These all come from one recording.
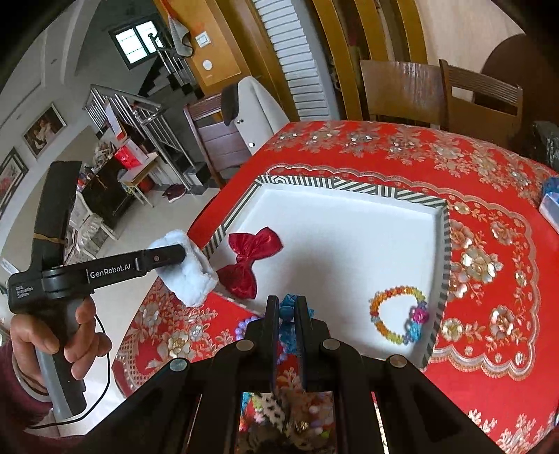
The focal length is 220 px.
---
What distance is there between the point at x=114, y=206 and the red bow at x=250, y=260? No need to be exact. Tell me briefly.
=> Looks like 3378 mm.
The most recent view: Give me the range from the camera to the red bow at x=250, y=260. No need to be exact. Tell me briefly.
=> Around 309 mm.
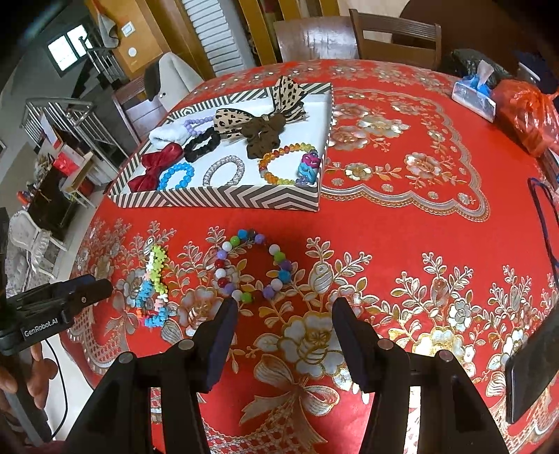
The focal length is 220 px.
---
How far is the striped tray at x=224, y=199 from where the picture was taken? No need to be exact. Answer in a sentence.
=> The striped tray at x=224, y=199 sits about 207 mm away.
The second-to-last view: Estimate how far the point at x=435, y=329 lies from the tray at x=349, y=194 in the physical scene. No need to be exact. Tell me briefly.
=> Just about 236 mm.
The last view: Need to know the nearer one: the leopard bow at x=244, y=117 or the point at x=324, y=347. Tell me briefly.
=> the point at x=324, y=347
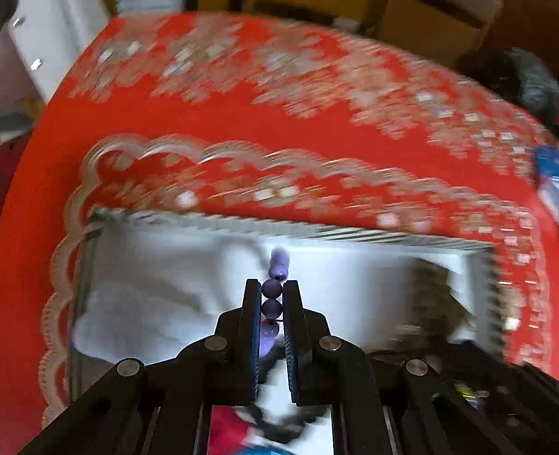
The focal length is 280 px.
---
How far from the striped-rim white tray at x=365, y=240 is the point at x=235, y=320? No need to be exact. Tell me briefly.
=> Close to 126 mm.
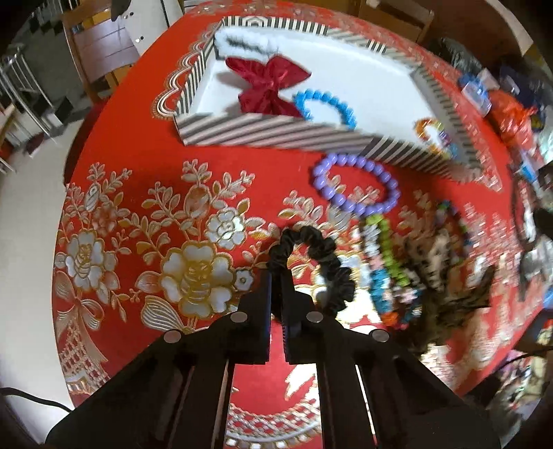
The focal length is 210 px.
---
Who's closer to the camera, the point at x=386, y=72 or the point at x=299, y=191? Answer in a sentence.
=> That's the point at x=299, y=191.
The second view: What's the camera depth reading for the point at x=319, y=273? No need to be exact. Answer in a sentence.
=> It's about 172 mm away.
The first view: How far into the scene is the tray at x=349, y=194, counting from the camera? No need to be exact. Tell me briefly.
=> Somewhere near 325 mm.
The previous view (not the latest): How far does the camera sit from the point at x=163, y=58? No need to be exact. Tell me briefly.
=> 256 mm, roughly.
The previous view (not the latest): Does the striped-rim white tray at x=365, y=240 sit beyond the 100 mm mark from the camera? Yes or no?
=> yes
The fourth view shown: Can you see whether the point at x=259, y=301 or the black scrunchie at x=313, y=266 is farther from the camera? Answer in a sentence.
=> The farther one is the black scrunchie at x=313, y=266.
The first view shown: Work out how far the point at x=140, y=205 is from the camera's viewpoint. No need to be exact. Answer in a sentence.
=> It's about 2516 mm away.
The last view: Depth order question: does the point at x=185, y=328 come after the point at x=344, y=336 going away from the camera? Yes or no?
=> yes
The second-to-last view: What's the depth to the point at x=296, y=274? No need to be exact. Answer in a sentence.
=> It's roughly 197 mm from the lens.
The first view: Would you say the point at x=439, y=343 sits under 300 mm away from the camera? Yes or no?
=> yes
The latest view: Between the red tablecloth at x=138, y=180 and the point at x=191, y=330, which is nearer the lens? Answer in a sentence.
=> I'd say the point at x=191, y=330.
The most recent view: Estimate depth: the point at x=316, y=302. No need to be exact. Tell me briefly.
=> About 136 mm from the camera.
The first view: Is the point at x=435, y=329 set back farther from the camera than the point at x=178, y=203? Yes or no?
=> no
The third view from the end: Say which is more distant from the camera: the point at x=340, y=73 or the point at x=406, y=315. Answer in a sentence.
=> I think the point at x=340, y=73.
